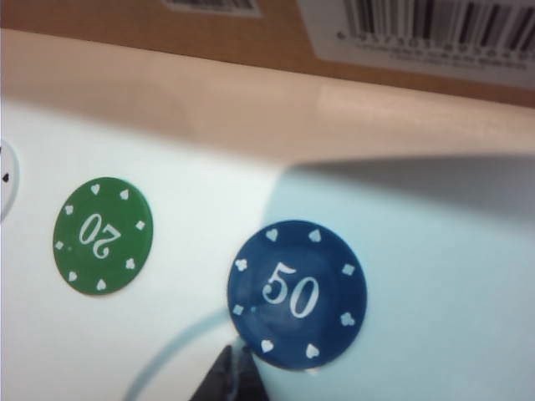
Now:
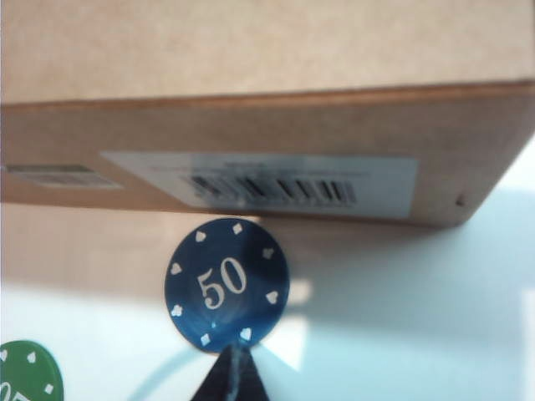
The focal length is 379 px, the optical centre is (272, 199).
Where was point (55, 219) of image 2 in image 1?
[158, 64]
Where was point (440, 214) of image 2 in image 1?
out of view
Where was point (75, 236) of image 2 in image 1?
[178, 83]
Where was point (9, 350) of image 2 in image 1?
[102, 184]
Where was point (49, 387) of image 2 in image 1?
[141, 223]
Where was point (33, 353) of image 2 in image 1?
[126, 191]
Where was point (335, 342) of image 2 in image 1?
[452, 222]
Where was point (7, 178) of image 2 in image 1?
out of view
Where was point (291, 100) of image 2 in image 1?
out of view
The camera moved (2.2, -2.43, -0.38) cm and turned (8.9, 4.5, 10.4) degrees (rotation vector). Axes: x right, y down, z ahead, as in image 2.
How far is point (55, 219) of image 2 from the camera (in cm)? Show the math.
Match in image 1: (158, 64)
Lens distortion: small
Without the rotation = (158, 64) rotated by (-8.9, -4.5, -10.4) degrees = (113, 149)
Parallax in y = 149 − 219 = -70 px
Pixels from centre = 149 − 199 = -50 px
Depth = (focal length × move down − pixels from centre × move ahead) / parallax = (379 × (-2.43) − (-50) × (-0.38)) / (-70) = (-920.97 − 19) / (-70) = -939.97 / (-70) = 13.4 cm
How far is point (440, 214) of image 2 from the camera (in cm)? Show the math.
Match in image 1: out of view, so can't triangulate
Depth ≈ 8.7 cm
